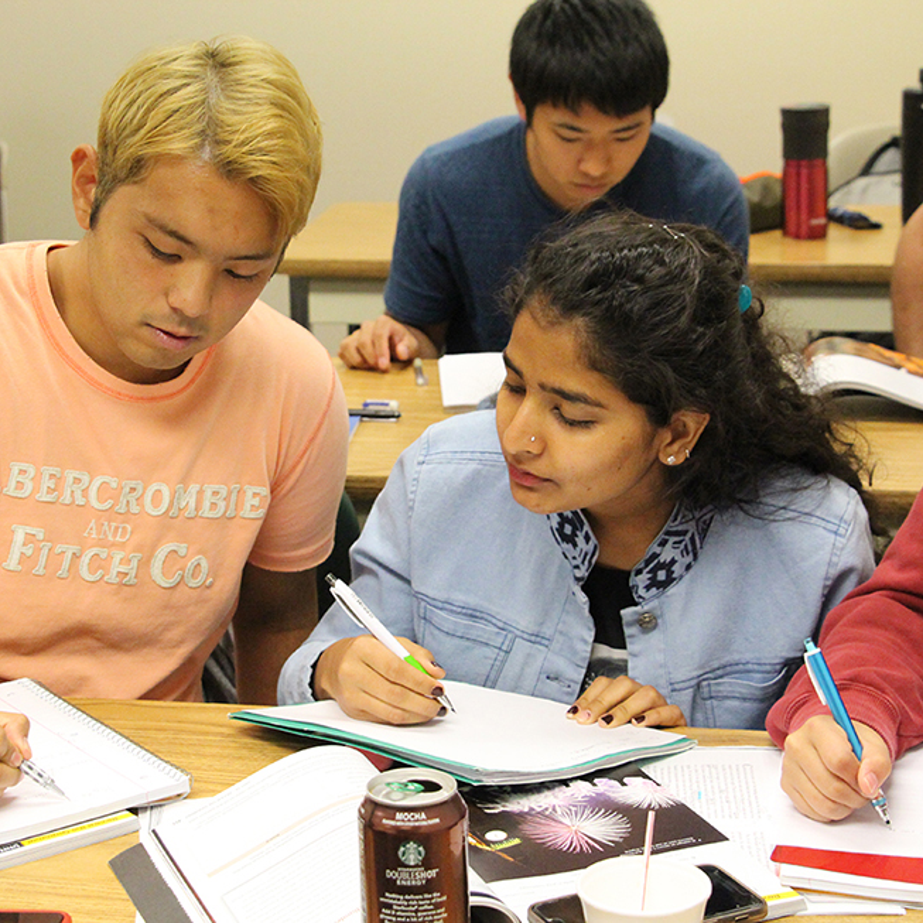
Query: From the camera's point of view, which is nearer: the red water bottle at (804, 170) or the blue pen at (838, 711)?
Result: the blue pen
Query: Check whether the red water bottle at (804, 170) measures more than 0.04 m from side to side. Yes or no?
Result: yes
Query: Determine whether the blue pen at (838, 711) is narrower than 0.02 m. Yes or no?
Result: yes
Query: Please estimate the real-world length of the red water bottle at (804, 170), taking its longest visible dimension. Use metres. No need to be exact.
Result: 0.2 m
